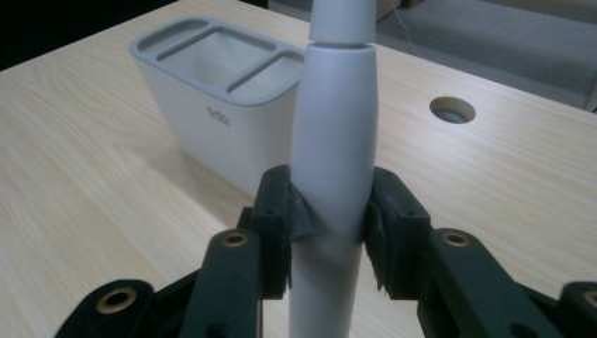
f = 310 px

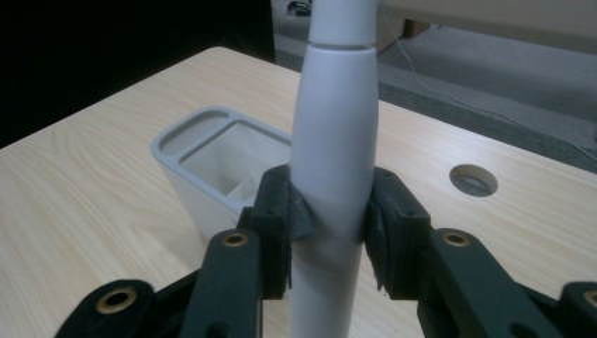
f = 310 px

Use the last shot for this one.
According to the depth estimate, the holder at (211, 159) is 10.6 inches from the camera.
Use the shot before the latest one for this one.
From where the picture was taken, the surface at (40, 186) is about 11.8 inches away.
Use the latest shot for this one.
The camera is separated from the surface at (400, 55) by 78.1 inches.
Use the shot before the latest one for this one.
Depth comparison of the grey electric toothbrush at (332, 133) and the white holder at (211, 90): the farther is the white holder.
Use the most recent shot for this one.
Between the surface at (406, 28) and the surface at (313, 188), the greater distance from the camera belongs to the surface at (406, 28).
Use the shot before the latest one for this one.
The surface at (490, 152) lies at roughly 12.2 inches from the camera.
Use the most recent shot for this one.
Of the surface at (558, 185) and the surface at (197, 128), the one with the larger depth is the surface at (558, 185).
